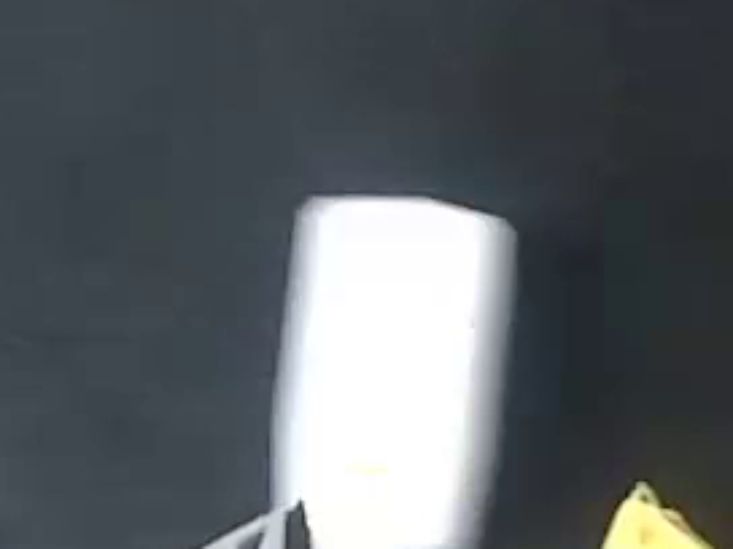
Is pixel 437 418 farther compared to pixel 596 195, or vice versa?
pixel 596 195

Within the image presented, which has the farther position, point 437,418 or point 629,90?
point 629,90

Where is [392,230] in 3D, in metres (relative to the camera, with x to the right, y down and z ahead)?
(0.004, -0.007, 0.185)

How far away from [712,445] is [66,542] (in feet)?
0.356

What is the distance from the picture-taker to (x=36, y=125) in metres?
0.226

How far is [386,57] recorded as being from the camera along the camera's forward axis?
0.719ft

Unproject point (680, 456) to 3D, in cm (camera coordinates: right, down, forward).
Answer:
(5.0, 2.9, 19.4)

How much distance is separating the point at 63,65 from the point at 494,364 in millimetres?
97

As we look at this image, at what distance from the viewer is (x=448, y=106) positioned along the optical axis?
0.706 feet

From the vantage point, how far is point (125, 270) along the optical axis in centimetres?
21.7

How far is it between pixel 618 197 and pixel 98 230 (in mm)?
91

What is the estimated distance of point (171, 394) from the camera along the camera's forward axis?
21.0 cm

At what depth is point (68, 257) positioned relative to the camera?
21.9 cm

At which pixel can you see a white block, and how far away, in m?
(394,375), 0.181 m

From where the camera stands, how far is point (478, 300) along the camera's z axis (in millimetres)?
184

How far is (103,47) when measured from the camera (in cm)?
22.8
